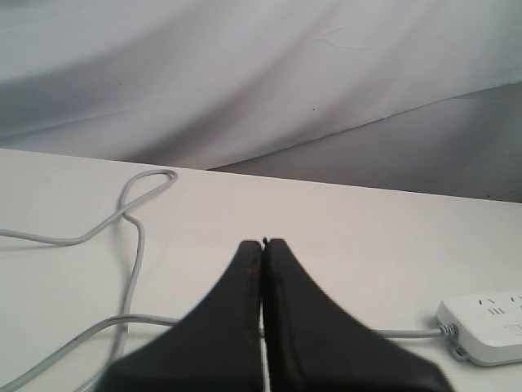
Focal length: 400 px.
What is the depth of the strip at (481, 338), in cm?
41.7
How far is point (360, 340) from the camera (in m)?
0.066
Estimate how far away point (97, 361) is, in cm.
34.6
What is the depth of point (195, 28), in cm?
85.0
